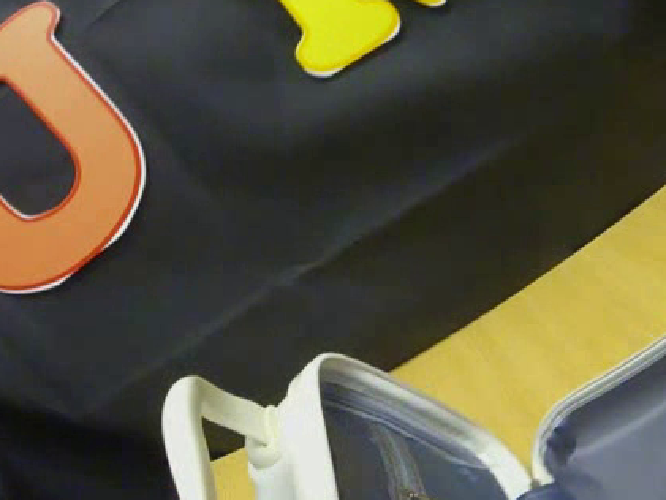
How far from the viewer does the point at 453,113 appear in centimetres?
46.2

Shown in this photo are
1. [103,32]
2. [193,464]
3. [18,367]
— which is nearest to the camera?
[193,464]

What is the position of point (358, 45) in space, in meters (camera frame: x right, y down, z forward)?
(0.032, -0.214, 0.435)

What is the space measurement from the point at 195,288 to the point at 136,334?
91mm

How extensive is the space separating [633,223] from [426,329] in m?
0.31

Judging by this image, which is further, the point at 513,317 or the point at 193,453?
the point at 513,317

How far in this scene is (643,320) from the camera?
0.43 meters

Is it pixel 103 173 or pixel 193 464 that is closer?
pixel 193 464

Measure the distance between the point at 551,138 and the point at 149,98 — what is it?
1.300ft

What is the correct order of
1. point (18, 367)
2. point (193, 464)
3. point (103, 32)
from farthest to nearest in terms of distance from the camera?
point (18, 367) → point (103, 32) → point (193, 464)

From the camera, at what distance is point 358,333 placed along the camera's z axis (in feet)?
1.75

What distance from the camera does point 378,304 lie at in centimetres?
52.5

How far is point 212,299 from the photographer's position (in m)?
0.50

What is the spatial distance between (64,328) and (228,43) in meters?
0.38

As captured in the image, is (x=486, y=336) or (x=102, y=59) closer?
(x=102, y=59)

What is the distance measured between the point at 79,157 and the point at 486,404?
1.593 feet

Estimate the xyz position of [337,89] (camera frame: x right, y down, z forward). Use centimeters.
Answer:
(1.0, -16.7, 44.7)

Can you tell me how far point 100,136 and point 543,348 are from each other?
50.0 centimetres

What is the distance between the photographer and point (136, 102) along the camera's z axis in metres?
0.43

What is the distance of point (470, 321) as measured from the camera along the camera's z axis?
56.0 cm

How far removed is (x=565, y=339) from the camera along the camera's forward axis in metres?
0.48

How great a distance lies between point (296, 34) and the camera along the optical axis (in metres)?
0.43

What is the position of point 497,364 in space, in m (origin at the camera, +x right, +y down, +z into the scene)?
(0.178, 0.129, 0.503)
